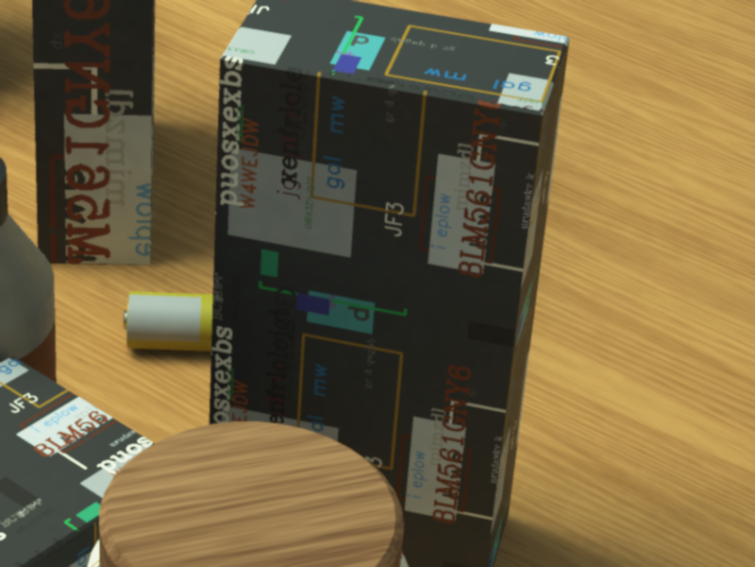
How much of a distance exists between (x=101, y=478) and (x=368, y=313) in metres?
0.08

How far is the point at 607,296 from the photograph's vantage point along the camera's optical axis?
77.7 cm

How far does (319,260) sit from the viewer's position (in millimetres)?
593

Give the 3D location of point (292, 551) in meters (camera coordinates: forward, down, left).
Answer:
(0.493, 0.058, 0.018)

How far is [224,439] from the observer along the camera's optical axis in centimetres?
52.3

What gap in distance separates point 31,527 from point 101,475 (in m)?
0.03

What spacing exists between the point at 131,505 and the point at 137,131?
26.1cm

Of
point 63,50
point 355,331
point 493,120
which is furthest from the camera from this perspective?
point 63,50

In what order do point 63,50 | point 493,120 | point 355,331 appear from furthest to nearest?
point 63,50 → point 355,331 → point 493,120

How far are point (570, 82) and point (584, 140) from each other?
44mm

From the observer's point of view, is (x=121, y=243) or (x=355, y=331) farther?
(x=121, y=243)

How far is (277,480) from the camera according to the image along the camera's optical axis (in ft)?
1.68

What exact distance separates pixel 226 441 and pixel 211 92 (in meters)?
0.37

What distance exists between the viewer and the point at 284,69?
0.56m

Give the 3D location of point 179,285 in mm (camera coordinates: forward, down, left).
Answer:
(766, 1, 66)

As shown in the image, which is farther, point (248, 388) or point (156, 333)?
point (156, 333)

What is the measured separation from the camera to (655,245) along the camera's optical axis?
31.70 inches

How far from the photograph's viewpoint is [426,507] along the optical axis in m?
0.63

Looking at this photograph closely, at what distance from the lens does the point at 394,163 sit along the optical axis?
0.57 meters

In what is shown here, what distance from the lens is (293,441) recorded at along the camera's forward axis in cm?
52.4

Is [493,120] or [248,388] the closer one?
[493,120]

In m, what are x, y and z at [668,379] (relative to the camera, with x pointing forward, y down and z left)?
(0.740, 0.031, -0.095)

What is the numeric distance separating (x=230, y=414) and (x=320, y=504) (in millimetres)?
125
